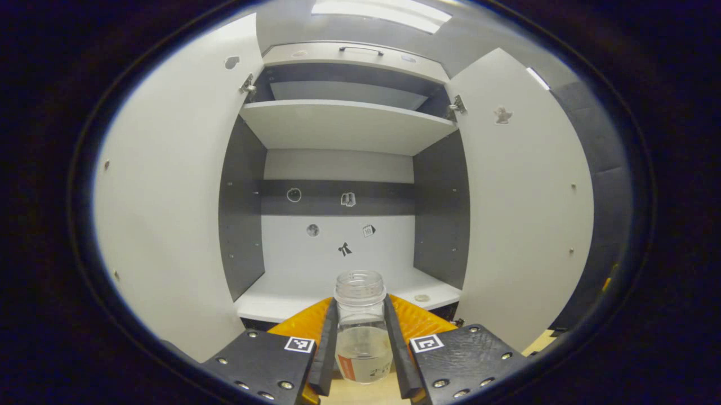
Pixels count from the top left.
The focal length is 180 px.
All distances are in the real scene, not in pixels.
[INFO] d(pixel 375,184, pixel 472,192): 13 inches.
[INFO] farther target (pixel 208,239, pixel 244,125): Pixel 244,125.
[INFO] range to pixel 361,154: 23 inches.
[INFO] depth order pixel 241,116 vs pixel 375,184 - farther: Pixel 375,184.
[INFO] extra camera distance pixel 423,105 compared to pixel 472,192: 6 inches.
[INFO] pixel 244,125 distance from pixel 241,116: 1 inch.
